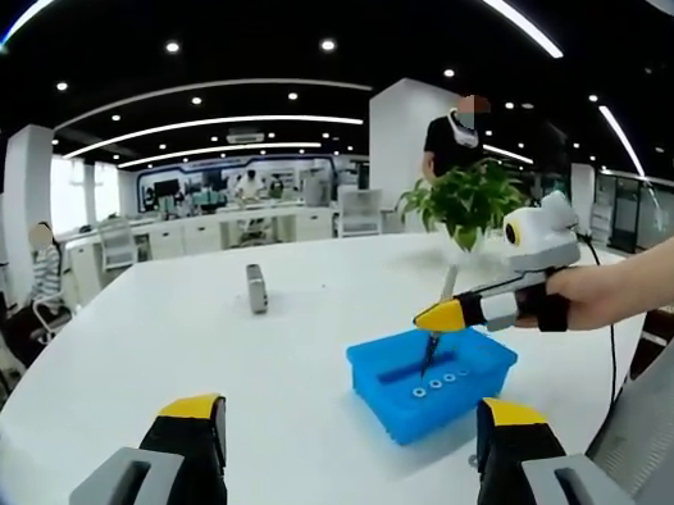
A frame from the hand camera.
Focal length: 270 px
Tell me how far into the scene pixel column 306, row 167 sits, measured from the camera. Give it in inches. about 205.3 in
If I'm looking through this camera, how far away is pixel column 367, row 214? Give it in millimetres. about 3053 mm
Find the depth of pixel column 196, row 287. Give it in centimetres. about 63.7 cm
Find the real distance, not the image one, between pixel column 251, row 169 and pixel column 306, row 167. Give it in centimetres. about 112.5 cm
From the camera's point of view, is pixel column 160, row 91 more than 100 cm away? yes
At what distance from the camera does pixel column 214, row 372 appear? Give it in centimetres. about 31.5 cm
